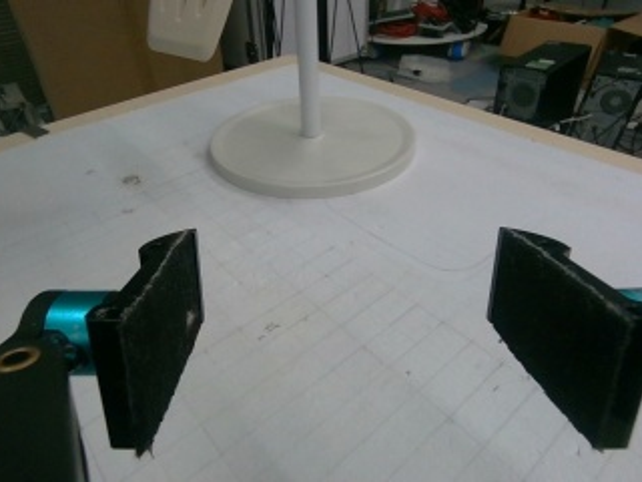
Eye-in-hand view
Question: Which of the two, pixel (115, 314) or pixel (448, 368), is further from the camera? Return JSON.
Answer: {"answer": "pixel (448, 368)"}

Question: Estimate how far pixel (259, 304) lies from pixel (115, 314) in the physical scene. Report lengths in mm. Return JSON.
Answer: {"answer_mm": 215}

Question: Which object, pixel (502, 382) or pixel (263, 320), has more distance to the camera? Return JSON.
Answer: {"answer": "pixel (263, 320)"}

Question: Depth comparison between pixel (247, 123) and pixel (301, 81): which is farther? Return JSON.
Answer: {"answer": "pixel (247, 123)"}

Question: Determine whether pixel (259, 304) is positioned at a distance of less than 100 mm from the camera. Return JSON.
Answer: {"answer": false}

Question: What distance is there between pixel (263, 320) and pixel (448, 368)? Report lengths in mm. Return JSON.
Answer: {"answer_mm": 110}

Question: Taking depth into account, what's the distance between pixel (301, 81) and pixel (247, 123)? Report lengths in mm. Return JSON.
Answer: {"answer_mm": 94}

